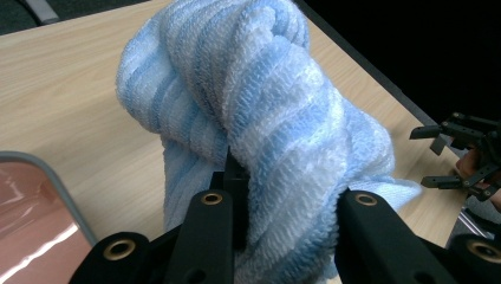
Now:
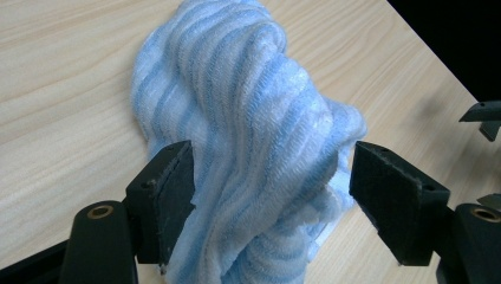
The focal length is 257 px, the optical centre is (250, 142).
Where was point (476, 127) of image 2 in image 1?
[428, 146]
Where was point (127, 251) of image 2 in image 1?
on the gripper
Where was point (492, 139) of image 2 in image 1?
[438, 154]
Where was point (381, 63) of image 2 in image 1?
[360, 106]
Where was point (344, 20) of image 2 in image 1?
[335, 81]
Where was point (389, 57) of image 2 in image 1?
[365, 103]
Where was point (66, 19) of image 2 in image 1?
hidden
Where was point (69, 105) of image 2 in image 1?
hidden
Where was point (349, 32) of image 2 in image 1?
[339, 88]
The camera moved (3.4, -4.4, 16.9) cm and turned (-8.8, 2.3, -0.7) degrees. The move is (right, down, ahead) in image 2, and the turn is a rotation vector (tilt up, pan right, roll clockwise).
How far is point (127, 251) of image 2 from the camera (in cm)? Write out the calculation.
Match in image 1: it moves with the camera, so can't triangulate
Depth ≈ 5.3 cm
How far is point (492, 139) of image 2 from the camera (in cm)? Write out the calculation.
Match in image 1: (438, 154)
Lens distortion: small
Corrected for the turn = (438, 154) rotated by (8.8, -2.3, 0.7) degrees = (423, 117)
Shift in x = 423 − 492 = -69 px
Pixels from centre = 423 − 250 = 173 px
Depth = (focal length × move right − pixels from centre × move ahead) / shift = (257 × 3.4 − 173 × 16.9) / (-69) = (873.8 − 2923.7) / (-69) = -2049.9 / (-69) = 29.7 cm
